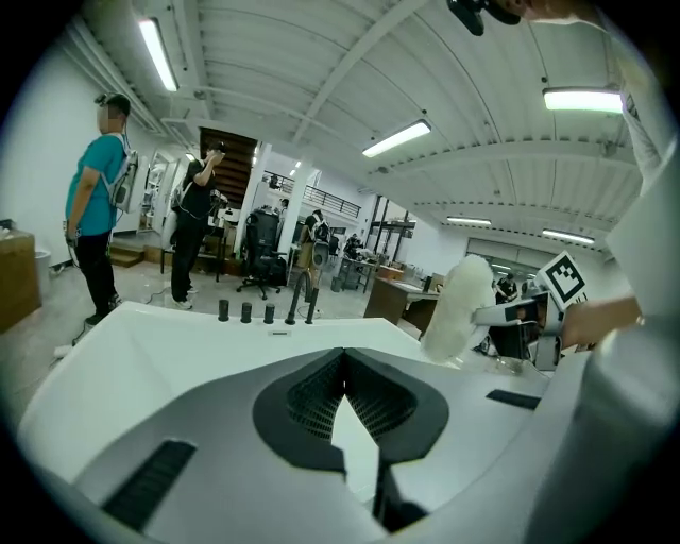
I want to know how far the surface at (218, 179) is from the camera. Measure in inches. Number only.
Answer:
122
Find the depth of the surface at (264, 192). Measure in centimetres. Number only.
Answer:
385
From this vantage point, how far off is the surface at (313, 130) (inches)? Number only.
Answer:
87
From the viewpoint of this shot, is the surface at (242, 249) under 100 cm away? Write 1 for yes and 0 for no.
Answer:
0
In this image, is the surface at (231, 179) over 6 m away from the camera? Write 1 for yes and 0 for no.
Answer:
0
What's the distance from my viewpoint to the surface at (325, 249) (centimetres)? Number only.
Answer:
273
